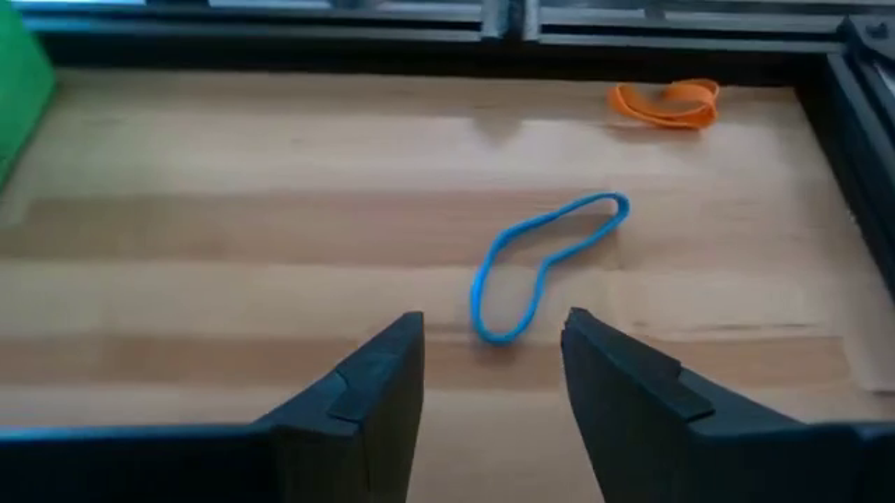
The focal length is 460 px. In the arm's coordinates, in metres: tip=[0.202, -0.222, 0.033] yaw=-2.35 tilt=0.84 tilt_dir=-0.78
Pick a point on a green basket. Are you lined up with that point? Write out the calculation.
Green basket: pixel (25, 70)
Going straight down, the gripper lands at: (488, 371)
Gap right in the picture ≈ -0.183 m
Gap up in the picture ≈ 0.113 m
Picture right, in the arm's axes = (cos(yaw), sin(yaw)) = (cos(-2.35), sin(-2.35)) = (-0.703, -0.711)
Picture up, in the arm's axes = (-sin(yaw), cos(yaw)) = (0.711, -0.703)
Move = gap right * picture right + gap up * picture up = -0.183 * (-0.703, -0.711) + 0.113 * (0.711, -0.703) = (0.209, 0.051) m
Goal = tip + move = (0.202, -0.222) + (0.209, 0.051) = (0.411, -0.171) m
Length of the move = sqrt(0.209^2 + 0.051^2) = 0.215 m
Lined up (within 0.02 m)? 0.215 >= 0.02, so no
